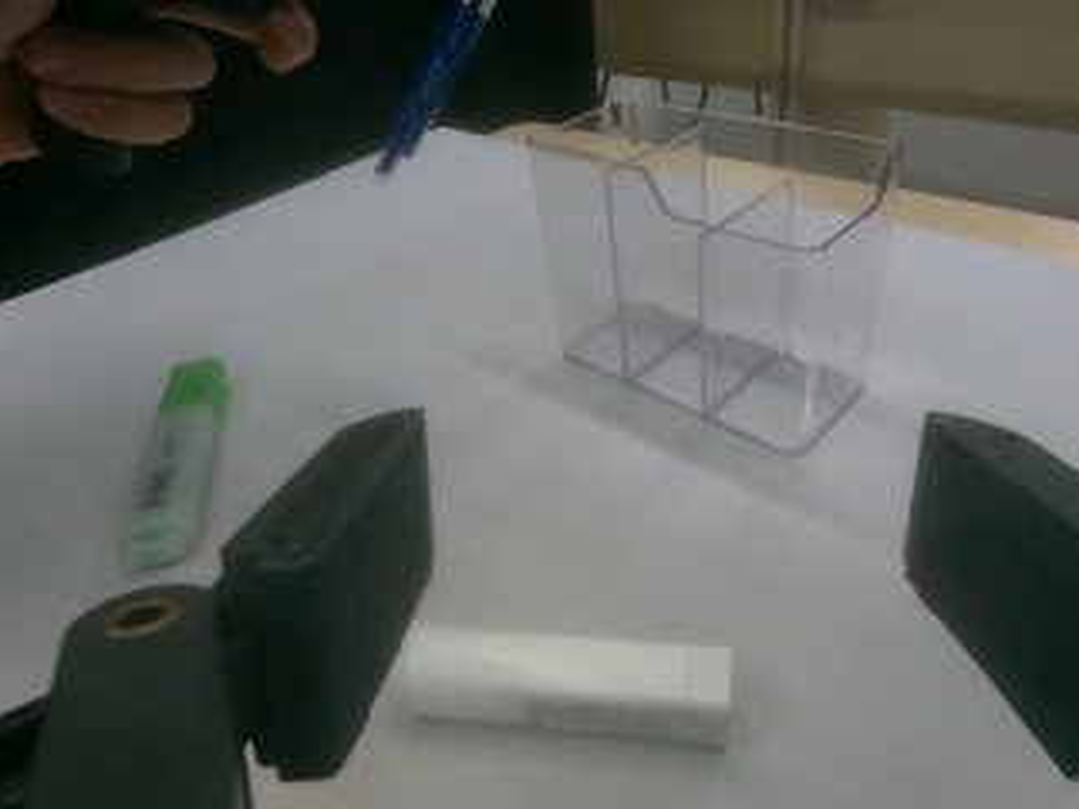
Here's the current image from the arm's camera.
(1) To grasp the green-capped highlighter, what opening width is needed? A rough figure will do. Spell it out.
Solution: twenty-nine millimetres
(2) The white cylindrical stick and the green-capped highlighter: which of them is farther from the lens?
Solution: the green-capped highlighter
